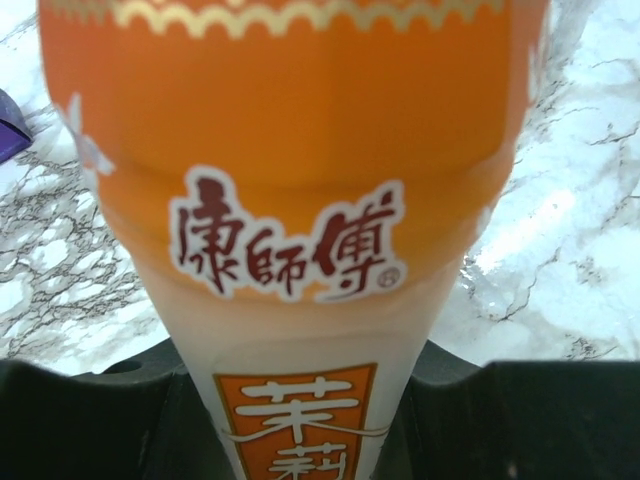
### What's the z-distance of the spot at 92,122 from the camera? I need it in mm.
43 millimetres

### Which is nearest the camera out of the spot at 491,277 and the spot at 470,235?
The spot at 470,235

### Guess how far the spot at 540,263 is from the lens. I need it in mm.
216 millimetres

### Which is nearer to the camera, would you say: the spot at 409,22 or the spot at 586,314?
The spot at 409,22

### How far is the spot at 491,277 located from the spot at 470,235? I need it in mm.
179 millimetres

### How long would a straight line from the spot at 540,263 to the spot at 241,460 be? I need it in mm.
195 millimetres

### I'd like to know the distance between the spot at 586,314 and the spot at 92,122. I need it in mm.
234 millimetres

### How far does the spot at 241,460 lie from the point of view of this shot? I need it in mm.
85 millimetres

